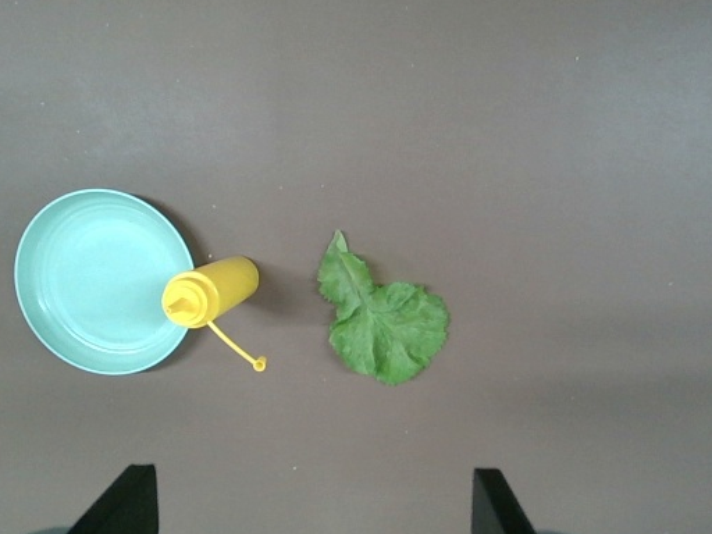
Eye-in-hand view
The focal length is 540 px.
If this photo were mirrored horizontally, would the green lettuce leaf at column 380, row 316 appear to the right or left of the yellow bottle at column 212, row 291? left
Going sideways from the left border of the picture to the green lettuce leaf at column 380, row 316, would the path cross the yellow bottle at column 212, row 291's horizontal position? yes
